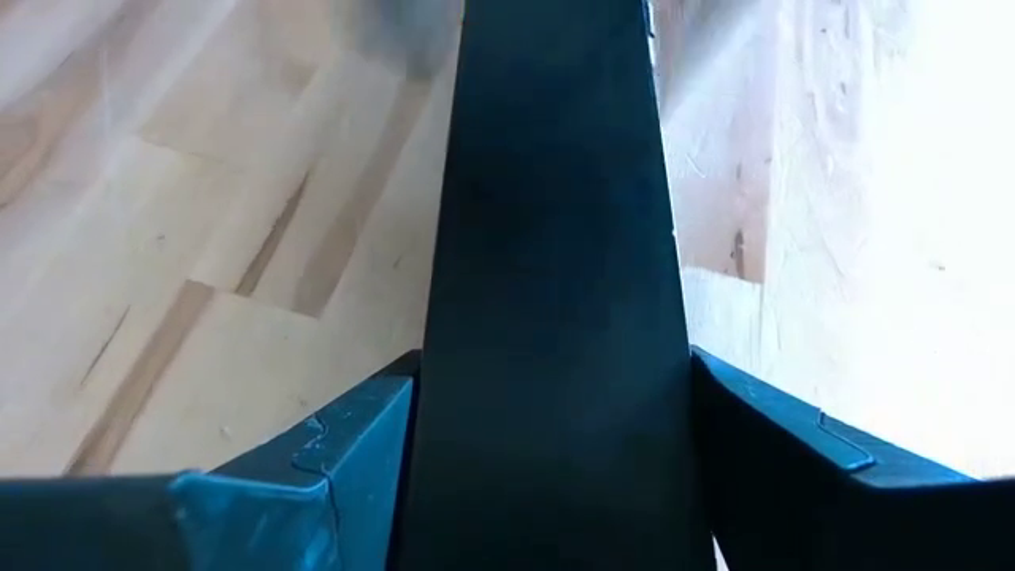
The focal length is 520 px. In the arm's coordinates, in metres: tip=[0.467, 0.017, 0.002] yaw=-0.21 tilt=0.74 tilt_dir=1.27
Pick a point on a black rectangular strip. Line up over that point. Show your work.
Black rectangular strip: pixel (551, 467)
Where the gripper would land: (556, 375)
Error right in the picture ≈ -0.002 m
Error up in the picture ≈ -0.019 m
Picture right, in the arm's axes = (cos(yaw), sin(yaw)) = (cos(-0.21), sin(-0.21)) = (0.978, -0.208)
Picture up, in the arm's axes = (-sin(yaw), cos(yaw)) = (0.208, 0.978)
Move = error right · picture right + error up · picture up = -0.002 · (0.978, -0.208) + (-0.019) · (0.208, 0.978) = (-0.006, -0.018) m
Target = tip + move = (0.467, 0.017) + (-0.006, -0.018) = (0.461, -0.001) m
Distance to move = √((-0.006)² + (-0.018)²) = 0.019 m
Lined up to begin with (within 0.02 m)? 0.019 < 0.02, so yes
